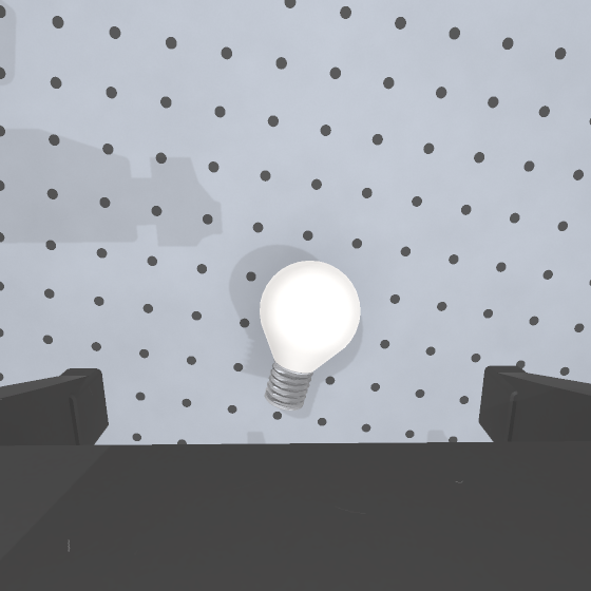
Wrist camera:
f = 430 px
The Euclidean distance from the spot at pixel x=495, y=71 to the bulb at x=305, y=326 measures 7.4 inches.
Relative to the camera, the spot at pixel x=120, y=417 sits at a depth of 12.0 inches.
The bulb at x=305, y=326 appears at a camera distance of 9.0 inches.
In the real scene, the spot at pixel x=140, y=302 and the spot at pixel x=232, y=437 are separated by 4.5 inches, point to point.
A string stretched from the spot at pixel x=555, y=207 to the spot at pixel x=120, y=417 would measure 12.7 inches.
Looking through the camera, the spot at pixel x=495, y=71 is about 10.1 inches away.
Seen from the camera, the spot at pixel x=555, y=207 lies at a depth of 10.8 inches.
